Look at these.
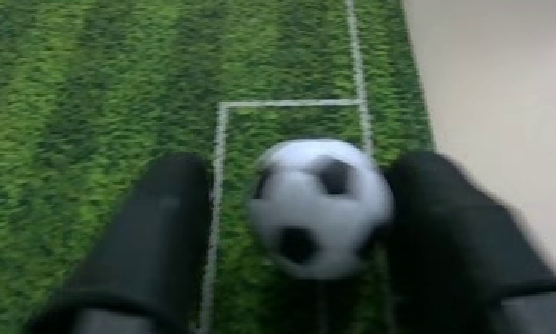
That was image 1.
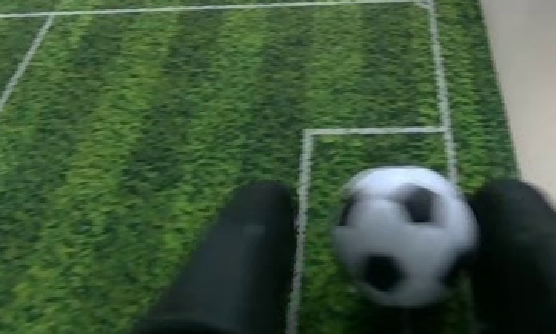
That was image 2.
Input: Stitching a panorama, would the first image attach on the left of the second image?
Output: No
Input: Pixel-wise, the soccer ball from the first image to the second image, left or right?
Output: Right
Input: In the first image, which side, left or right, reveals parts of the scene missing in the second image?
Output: Right
